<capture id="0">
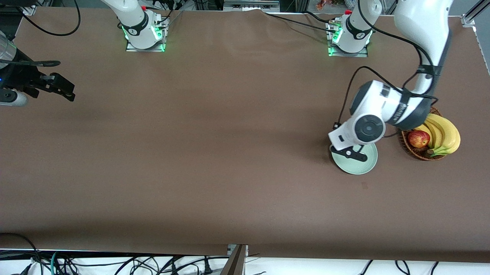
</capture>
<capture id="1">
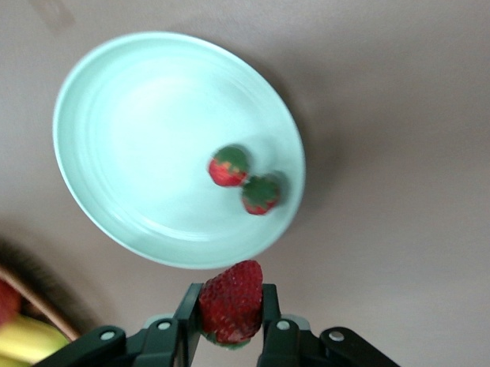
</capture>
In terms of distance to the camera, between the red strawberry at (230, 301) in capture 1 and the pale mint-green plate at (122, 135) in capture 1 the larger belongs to the pale mint-green plate.
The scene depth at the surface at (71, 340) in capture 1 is 35.4 centimetres.
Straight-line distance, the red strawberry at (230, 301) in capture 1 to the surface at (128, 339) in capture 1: 4.3 centimetres.
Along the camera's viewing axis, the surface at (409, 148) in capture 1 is 23.4 centimetres out.
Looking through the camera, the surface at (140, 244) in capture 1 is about 28.6 centimetres away.
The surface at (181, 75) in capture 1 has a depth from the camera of 22.5 centimetres.
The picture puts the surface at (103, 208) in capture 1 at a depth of 27.5 centimetres.
